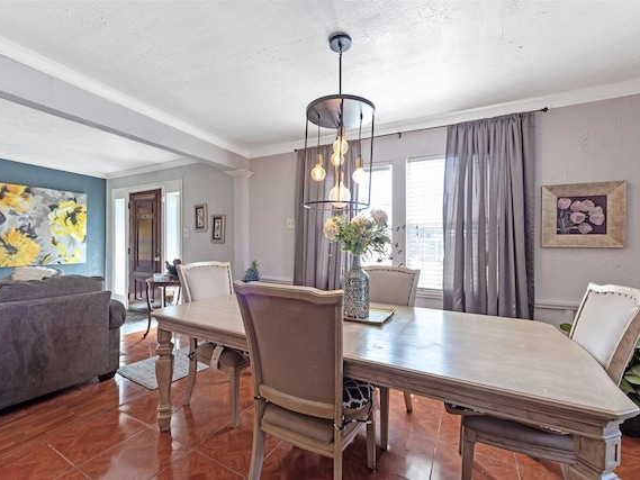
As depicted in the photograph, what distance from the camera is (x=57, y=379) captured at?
2.21m

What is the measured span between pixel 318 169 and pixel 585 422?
5.34ft

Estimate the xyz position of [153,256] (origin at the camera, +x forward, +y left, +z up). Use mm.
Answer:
(4989, 2736, -277)

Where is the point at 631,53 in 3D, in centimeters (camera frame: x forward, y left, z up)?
(195, -197, 118)

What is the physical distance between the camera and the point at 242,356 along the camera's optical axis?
1933 millimetres

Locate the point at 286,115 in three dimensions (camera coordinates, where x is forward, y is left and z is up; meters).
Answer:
(2.94, 0.33, 1.20)

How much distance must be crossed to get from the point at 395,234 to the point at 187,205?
3.22 metres

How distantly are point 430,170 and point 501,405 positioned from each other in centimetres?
246

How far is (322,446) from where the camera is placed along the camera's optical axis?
3.93 feet

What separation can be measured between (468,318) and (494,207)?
4.41 feet

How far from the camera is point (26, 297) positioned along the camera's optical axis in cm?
206

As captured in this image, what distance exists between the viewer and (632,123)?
2292 millimetres

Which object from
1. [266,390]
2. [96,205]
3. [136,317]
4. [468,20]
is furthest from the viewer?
[96,205]

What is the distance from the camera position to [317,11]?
1598 mm

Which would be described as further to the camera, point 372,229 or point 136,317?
point 136,317

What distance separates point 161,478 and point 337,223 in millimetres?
1570

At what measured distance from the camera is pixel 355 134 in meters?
3.37

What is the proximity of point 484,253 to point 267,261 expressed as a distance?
2.46 m

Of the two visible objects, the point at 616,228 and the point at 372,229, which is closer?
the point at 372,229

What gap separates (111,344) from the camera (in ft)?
8.35

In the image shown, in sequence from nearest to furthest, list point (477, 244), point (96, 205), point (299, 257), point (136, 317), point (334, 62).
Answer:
point (334, 62), point (477, 244), point (299, 257), point (136, 317), point (96, 205)

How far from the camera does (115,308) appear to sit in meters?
2.59

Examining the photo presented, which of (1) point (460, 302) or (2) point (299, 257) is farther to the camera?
(2) point (299, 257)
